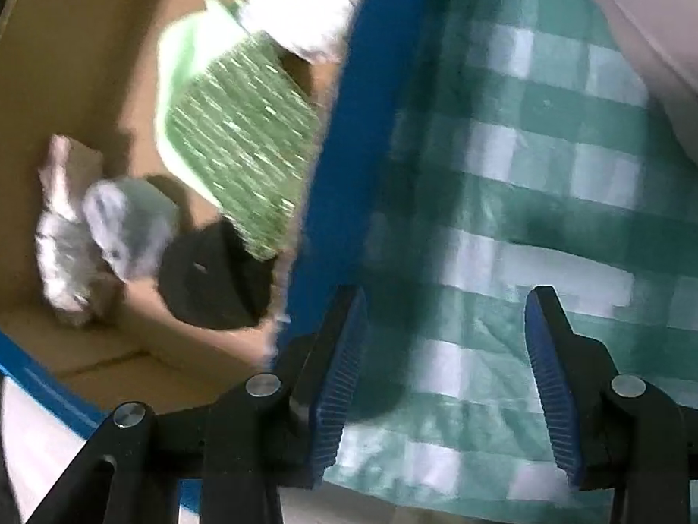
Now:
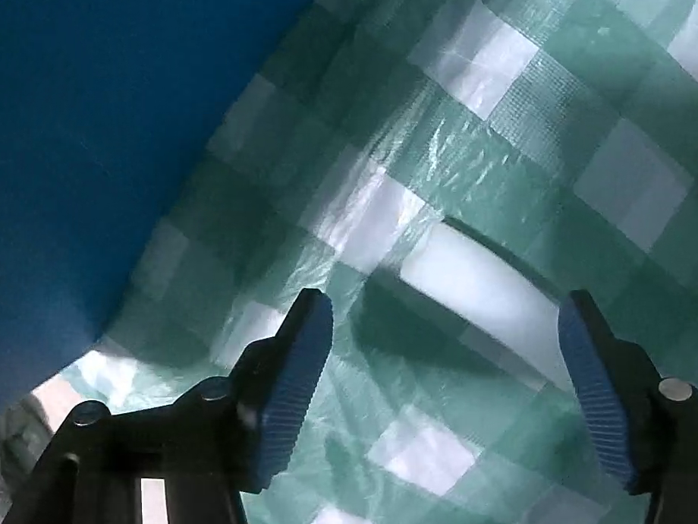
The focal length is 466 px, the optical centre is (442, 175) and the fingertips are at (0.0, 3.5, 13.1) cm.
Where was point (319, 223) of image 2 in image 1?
[444, 276]
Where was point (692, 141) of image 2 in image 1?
[628, 135]
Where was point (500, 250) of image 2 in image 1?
[549, 245]
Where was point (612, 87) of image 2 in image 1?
[567, 130]
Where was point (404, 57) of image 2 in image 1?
[448, 167]
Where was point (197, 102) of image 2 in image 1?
[354, 239]
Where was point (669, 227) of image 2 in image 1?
[638, 189]
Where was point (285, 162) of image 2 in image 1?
[411, 251]
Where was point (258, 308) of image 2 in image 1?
[429, 343]
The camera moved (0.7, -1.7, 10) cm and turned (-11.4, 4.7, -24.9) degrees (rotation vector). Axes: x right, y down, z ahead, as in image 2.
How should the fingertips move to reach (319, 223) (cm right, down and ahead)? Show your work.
Same point in image 1: (444, 276)
Lens distortion: small
Without the rotation = (444, 276) rotated by (11.4, -4.7, 24.9) degrees = (385, 168)
Disparity in x = 385 - 319 = 66 px
Pixels from centre = 385 - 442 = -57 px
Depth = (focal length · move right - pixels from centre · move ahead) / disparity = (466 · 0.7 - (-57) · 10) / 66 = (326.2 - (-570)) / 66 = 896.2 / 66 = 13.6 cm
Right of the camera = (x - centre x) · depth / focal length = (319 - 442) · 13.6 / 466 = -3.6 cm
Down from the camera = (y - centre y) · depth / focal length = (223 - 175) · 13.6 / 466 = 1.4 cm
Offset = (right, down, depth) - fingertips = (-3.6, 1.4, 13.6) - (0.0, 3.5, 13.1) = (-3.6, -2.1, 0.5) cm
Between the fingers? maybe
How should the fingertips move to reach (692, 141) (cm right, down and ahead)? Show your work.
Same point in image 1: (628, 135)
Lens distortion: too large to triangulate
Depth ≈ 13.9 cm
Right of the camera ≈ 8.3 cm
Down from the camera ≈ -1.1 cm
Offset = (right, down, depth) - fingertips = (8.3, -1.1, 13.9) - (0.0, 3.5, 13.1) = (8.3, -4.6, 0.8) cm
Between the fingers? no
